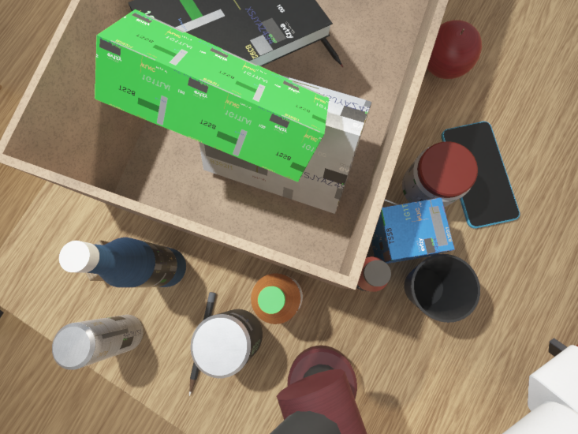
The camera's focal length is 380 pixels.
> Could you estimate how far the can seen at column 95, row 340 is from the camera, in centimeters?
45.0
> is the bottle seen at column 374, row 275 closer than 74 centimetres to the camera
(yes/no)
Yes
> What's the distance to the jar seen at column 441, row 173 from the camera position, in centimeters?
48.9
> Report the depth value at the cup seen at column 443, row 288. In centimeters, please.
55.1
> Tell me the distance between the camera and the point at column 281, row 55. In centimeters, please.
47.2
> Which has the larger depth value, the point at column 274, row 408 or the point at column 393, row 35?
point at column 393, row 35
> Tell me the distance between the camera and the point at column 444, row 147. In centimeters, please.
49.5
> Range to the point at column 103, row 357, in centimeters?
48.0
